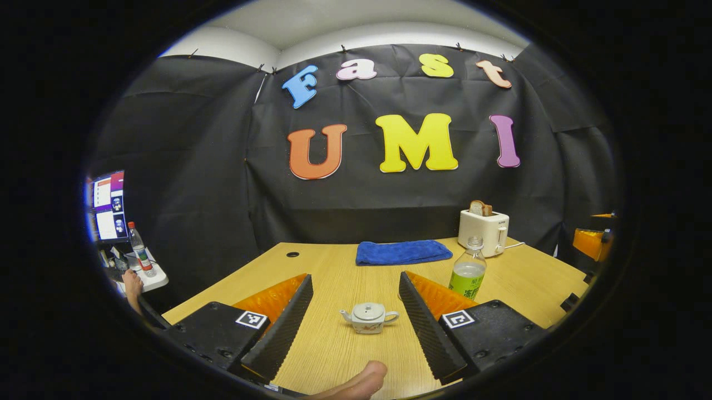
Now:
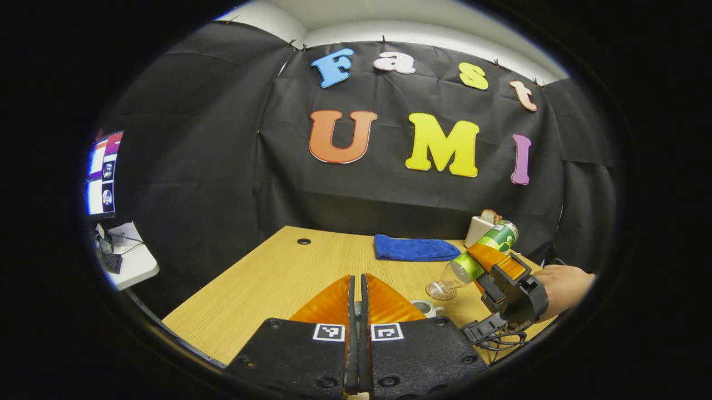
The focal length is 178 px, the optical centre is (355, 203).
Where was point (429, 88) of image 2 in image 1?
[392, 88]
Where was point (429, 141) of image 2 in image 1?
[400, 141]
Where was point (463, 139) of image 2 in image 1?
[435, 132]
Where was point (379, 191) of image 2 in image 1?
[359, 200]
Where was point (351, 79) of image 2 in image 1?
[319, 95]
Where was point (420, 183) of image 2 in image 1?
[399, 185]
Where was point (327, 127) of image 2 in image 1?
[304, 146]
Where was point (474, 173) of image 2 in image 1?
[454, 165]
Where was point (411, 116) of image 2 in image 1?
[378, 120]
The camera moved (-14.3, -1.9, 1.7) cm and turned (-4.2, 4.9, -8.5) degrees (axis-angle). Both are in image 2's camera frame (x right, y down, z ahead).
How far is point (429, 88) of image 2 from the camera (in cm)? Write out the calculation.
Same point in image 1: (392, 88)
Lens distortion: too large to triangulate
Estimated depth ~ 66.0 cm
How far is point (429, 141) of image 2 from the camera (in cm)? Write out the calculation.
Same point in image 1: (400, 141)
Lens distortion: too large to triangulate
Estimated depth ~ 68.8 cm
